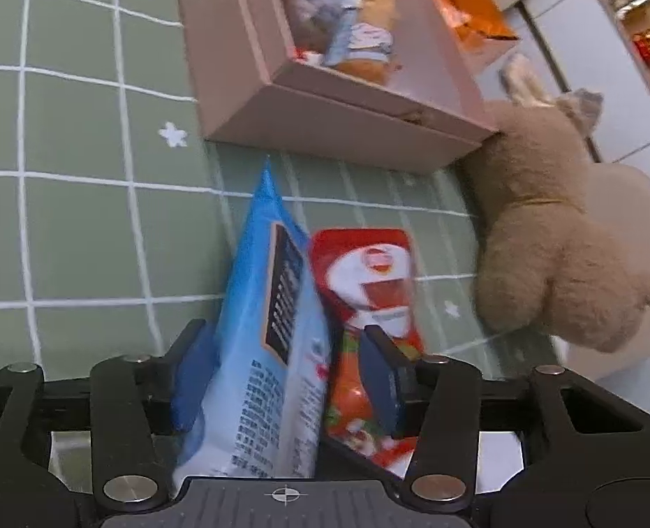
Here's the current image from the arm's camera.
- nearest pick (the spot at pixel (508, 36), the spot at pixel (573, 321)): the spot at pixel (573, 321)
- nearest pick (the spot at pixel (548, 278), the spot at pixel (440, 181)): the spot at pixel (548, 278)
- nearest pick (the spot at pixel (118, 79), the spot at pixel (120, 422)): the spot at pixel (120, 422)
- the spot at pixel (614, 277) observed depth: 32.7 cm
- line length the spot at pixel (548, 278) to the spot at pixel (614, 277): 5.0 cm
